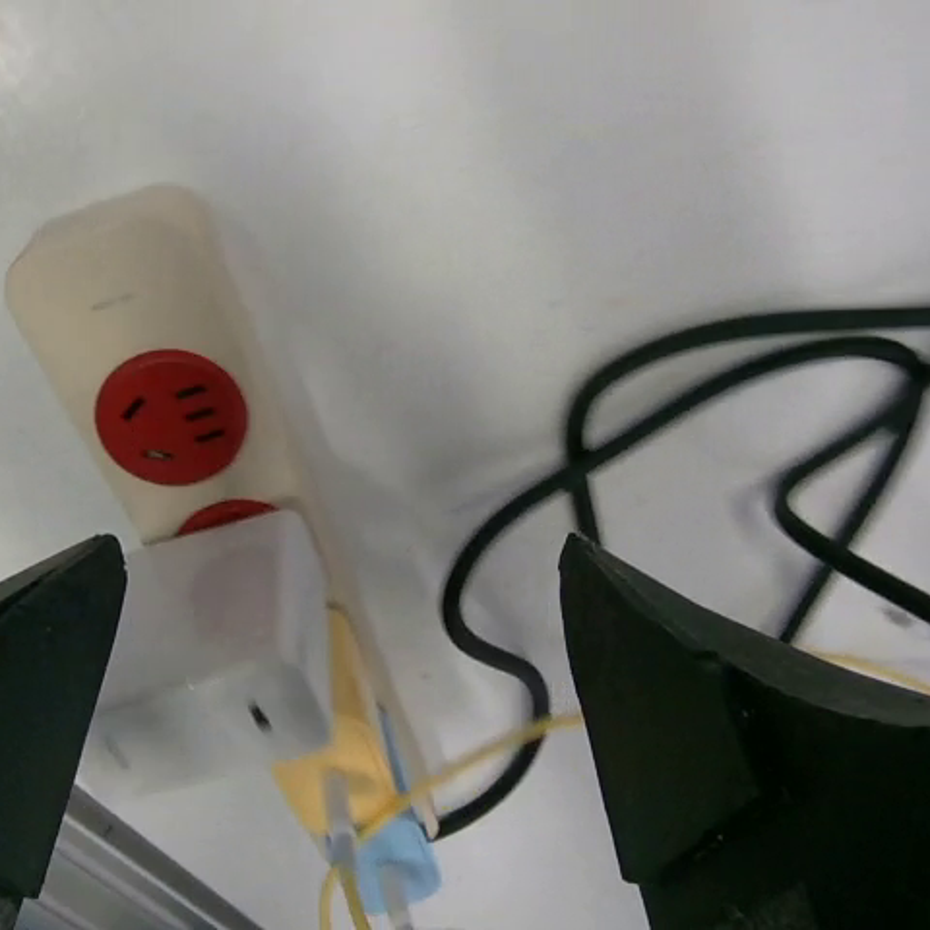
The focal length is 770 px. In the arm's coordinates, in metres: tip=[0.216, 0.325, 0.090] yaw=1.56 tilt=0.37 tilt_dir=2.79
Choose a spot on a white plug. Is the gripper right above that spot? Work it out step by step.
White plug: at (214, 669)
Going straight down, the gripper lands at: (311, 385)
Gap right in the image ≈ -0.026 m
Gap up in the image ≈ -0.025 m
Image right, in the arm's axes = (cos(yaw), sin(yaw)) = (cos(1.56), sin(1.56)) = (0.011, 1.000)
Image up, in the arm's axes = (-sin(yaw), cos(yaw)) = (-1.000, 0.011)
Move = gap right × image right + gap up × image up = -0.026 × (0.011, 1.000) + (-0.025) × (-1.000, 0.011) = (0.025, -0.026) m
Goal = tip + move = (0.216, 0.325) + (0.025, -0.026) = (0.241, 0.299) m
Length of the move = √(0.025² + (-0.026)²) = 0.036 m
Lined up (within 0.02 m)? 0.036 ≥ 0.02, so no
